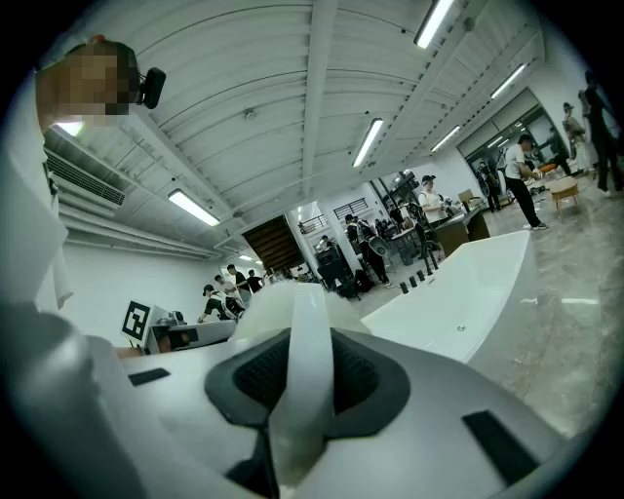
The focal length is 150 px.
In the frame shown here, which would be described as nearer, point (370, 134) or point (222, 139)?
point (222, 139)

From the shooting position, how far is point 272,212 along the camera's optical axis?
11.378 ft

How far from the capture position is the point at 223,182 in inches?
79.41

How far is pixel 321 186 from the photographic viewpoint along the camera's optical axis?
3727mm

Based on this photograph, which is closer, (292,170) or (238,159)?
(238,159)

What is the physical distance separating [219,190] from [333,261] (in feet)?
7.94

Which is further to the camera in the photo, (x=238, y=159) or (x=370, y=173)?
(x=370, y=173)

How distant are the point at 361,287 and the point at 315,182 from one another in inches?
108.16

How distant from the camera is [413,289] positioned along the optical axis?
3.229ft

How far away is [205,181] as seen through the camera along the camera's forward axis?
1697 millimetres

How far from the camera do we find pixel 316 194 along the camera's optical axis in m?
3.70

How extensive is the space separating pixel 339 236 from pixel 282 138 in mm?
2453

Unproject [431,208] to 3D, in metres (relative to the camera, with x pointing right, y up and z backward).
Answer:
(2.010, 0.788, -2.018)

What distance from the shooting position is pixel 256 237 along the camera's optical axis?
412.8cm

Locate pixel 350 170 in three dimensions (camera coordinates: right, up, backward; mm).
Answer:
(1025, 2236, -3504)

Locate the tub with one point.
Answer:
(469,288)

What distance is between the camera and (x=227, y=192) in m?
2.27

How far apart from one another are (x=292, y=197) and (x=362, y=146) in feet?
6.55
